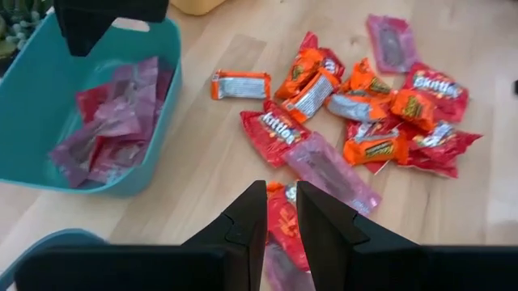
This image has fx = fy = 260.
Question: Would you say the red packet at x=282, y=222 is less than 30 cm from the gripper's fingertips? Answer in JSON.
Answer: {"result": true}

